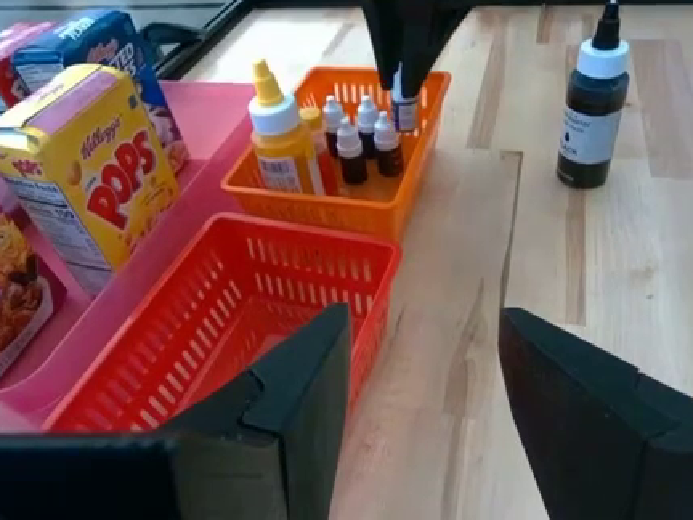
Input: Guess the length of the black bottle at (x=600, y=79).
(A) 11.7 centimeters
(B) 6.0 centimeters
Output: A
